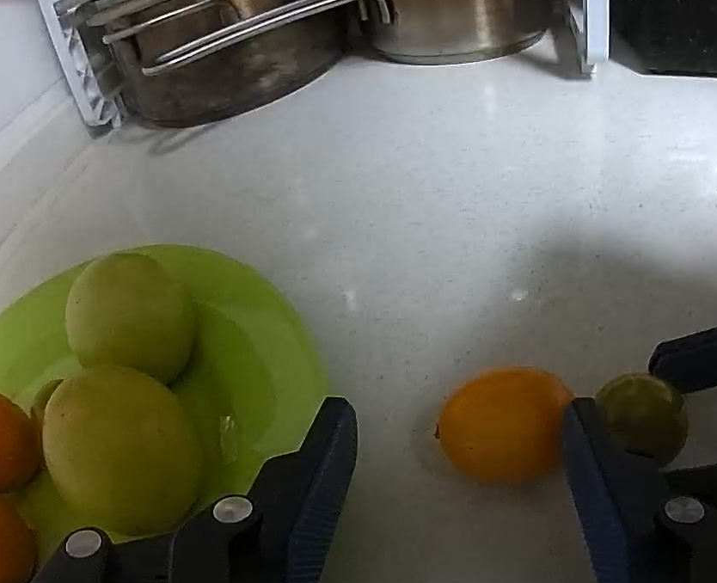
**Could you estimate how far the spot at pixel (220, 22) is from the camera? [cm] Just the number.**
30.4

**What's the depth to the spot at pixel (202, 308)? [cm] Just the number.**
20.0

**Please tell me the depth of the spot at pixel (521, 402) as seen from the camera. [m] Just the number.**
0.126

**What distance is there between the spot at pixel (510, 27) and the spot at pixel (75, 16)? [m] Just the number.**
0.337

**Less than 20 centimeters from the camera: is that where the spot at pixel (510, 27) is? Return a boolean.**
false

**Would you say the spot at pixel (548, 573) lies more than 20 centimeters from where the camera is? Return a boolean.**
false

